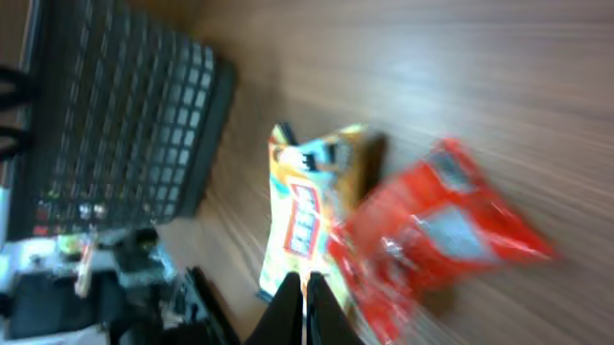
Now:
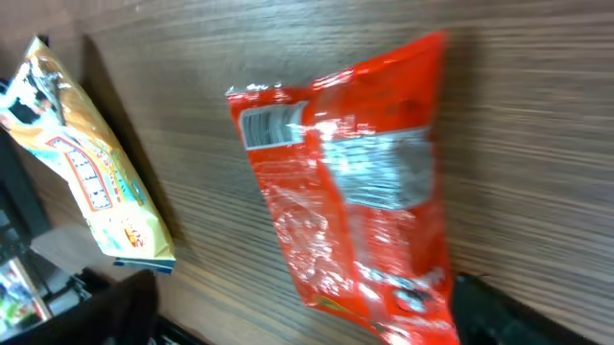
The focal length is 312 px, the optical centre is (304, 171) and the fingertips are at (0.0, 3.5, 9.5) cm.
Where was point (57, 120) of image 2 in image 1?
[328, 180]
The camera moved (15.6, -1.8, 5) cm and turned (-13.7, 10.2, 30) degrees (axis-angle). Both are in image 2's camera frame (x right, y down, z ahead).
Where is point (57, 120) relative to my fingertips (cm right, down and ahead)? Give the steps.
Same point in image 1: (328, 180)
Lens distortion: small
Without the rotation = (328, 180) rotated by (13.7, -10.2, -30) degrees = (256, 108)
Parallax in x = 256 - 57 = 199 px
Pixels from centre = 256 - 304 = -48 px
Depth = (focal length · move right - pixels from centre · move ahead) / parallax = (312 · 15.6 - (-48) · 5) / 199 = (4867.2 - (-240)) / 199 = 5107.2 / 199 = 25.7 cm
Right of the camera ≈ -20.6 cm
Down from the camera ≈ -4.3 cm
From the fingertips = (right, down, depth) - fingertips = (-20.6, -4.3, 25.7) - (0.0, 3.5, 9.5) = (-20.6, -7.8, 16.2) cm
Would the fingertips close on that exact spot? no
